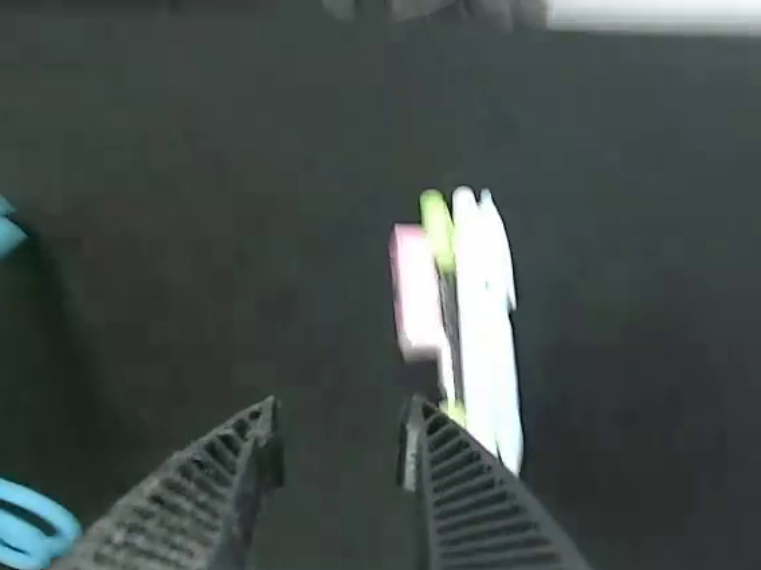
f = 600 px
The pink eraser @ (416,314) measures 20 mm across.
